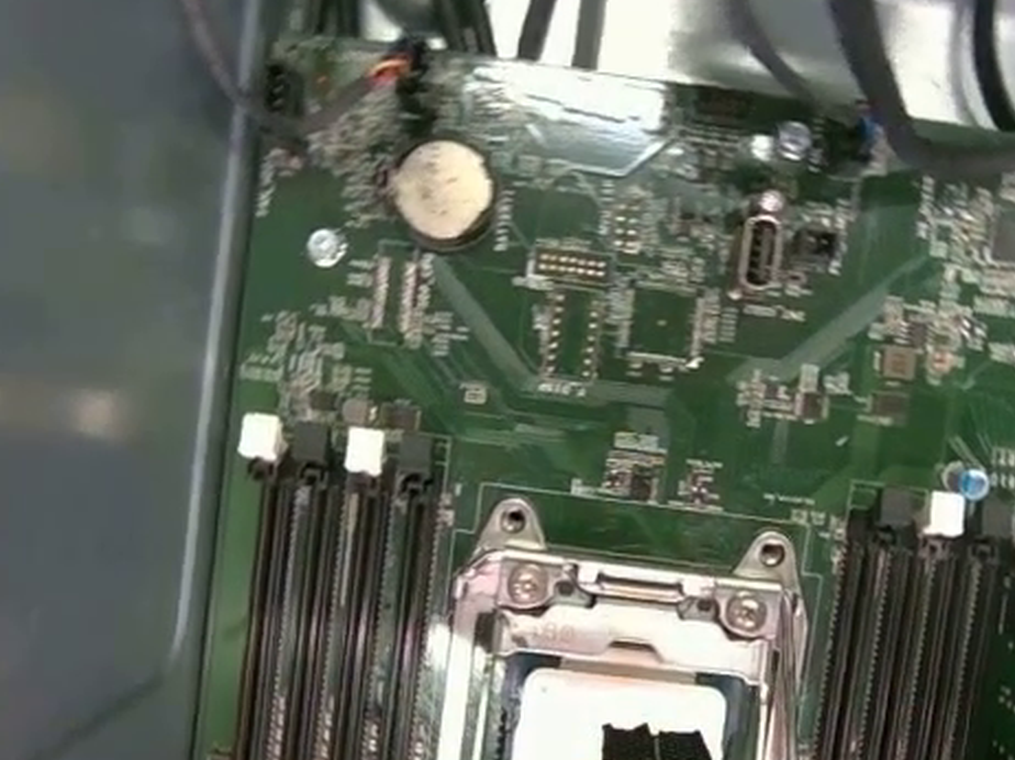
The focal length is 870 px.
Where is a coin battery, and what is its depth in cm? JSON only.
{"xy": [440, 192], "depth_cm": 17.7}
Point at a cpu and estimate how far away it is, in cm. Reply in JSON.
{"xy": [565, 743], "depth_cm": 17.9}
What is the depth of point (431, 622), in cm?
18.7
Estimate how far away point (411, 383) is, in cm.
18.6
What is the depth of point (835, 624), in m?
0.189
